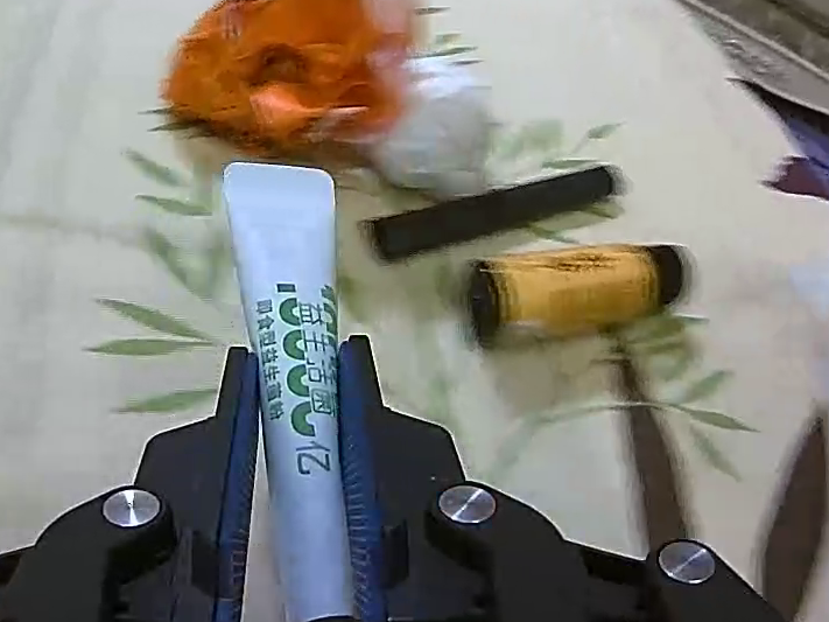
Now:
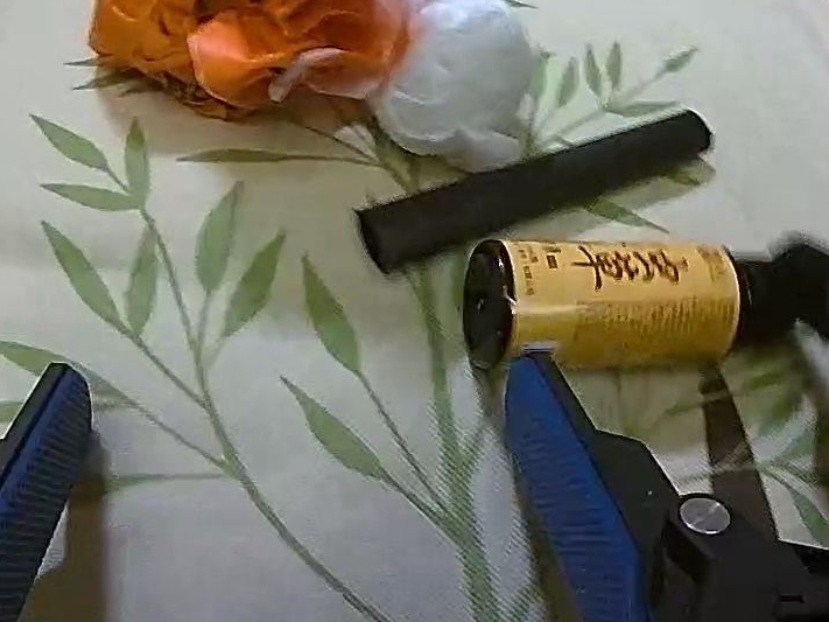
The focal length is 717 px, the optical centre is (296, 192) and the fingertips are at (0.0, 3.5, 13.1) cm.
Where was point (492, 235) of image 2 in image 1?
[460, 243]
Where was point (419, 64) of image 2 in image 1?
[418, 124]
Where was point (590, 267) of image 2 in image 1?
[556, 268]
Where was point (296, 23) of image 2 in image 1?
[334, 89]
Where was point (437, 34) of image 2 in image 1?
[426, 103]
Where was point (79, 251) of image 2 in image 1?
[169, 243]
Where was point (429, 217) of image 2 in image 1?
[416, 226]
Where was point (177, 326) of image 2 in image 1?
[239, 294]
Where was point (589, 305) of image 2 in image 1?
[556, 292]
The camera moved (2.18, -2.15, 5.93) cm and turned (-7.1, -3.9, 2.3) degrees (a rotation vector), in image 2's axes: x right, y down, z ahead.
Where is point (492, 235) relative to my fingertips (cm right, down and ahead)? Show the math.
Same point in image 1: (460, 243)
Lens distortion: small
Without the rotation = (460, 243) rotated by (7.1, 3.9, -2.3) degrees = (512, 146)
Disparity in y = 146 - 235 = -89 px
Pixels from centre = 146 - 192 = -46 px
Depth = (focal length * move down - pixels from centre * move ahead) / disparity = (717 * (-2.15) - (-46) * 5.93) / (-89) = (-1541.55 - (-272.78)) / (-89) = -1268.77 / (-89) = 14.3 cm
Right of the camera = (x - centre x) * depth / focal length = (492 - 296) * 14.3 / 717 = 3.9 cm
Down from the camera = (y - centre y) * depth / focal length = (235 - 192) * 14.3 / 717 = 0.9 cm
From the fingertips = (right, down, depth) - fingertips = (3.9, 0.9, 14.3) - (0.0, 3.5, 13.1) = (3.9, -2.6, 1.2) cm
Is that point where the fingertips would close? no
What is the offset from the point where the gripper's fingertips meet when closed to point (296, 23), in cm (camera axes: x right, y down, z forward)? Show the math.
Same point in image 1: (334, 89)
Lens distortion: small
Without the rotation = (334, 89) rotated by (7.1, 3.9, -2.3) degrees = (379, -7)
Disparity in x = 379 - 296 = 83 px
Pixels from centre = 379 - 296 = 83 px
Depth = (focal length * move right - pixels from centre * move ahead) / disparity = (717 * 2.18 - 83 * 5.93) / 83 = (1563.06 - 492.19) / 83 = 1070.87 / 83 = 12.9 cm
Right of the camera = (x - centre x) * depth / focal length = (296 - 296) * 12.9 / 717 = 0.0 cm
Down from the camera = (y - centre y) * depth / focal length = (23 - 192) * 12.9 / 717 = -3.0 cm
From the fingertips = (right, down, depth) - fingertips = (0.0, -3.0, 12.9) - (0.0, 3.5, 13.1) = (0.0, -6.5, -0.2) cm
Is that point where the fingertips would close? no
